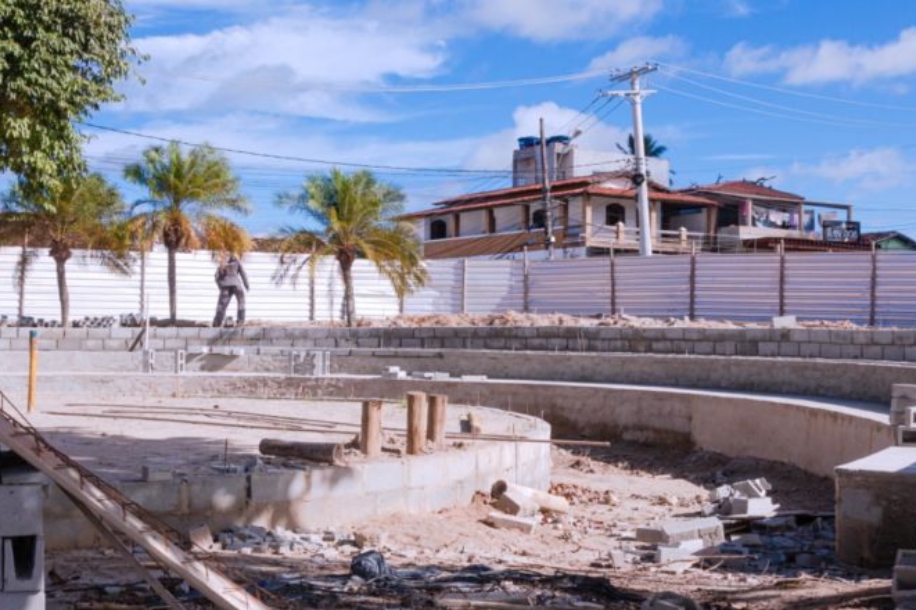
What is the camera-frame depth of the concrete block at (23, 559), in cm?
653.5
